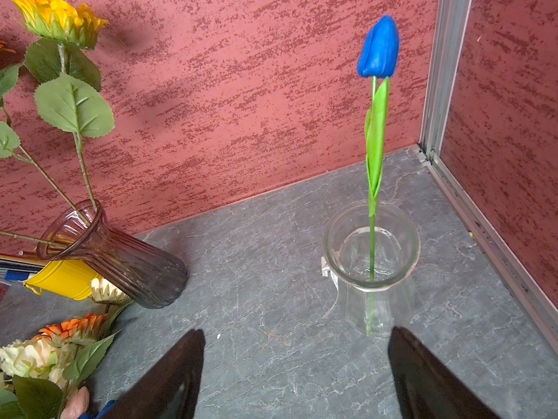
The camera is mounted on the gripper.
- If a tape measure were stretched from the stem at pixel (76, 135) to the blue tulip at pixel (379, 56), which way would it unroll in the image, left or right?
- right
- Reading the photo as a north-up map, which of the blue tulip at pixel (379, 56) or the stem at pixel (76, 135) would you reach first when walking in from its northern edge?
- the blue tulip
- If the arm adds an item to the left end of the row formed by the blue tulip at pixel (379, 56) and the stem at pixel (76, 135), which one does it go next to, the blue tulip at pixel (379, 56) or the stem at pixel (76, 135)?
- the stem
- Would it be accurate to say the stem at pixel (76, 135) is farther from the camera than the blue tulip at pixel (379, 56)?
- yes
- If a portrait-mode effect kept the foreground crisp and blurred the background, which of the stem at pixel (76, 135) or the blue tulip at pixel (379, 56) would end up sharper?
- the blue tulip
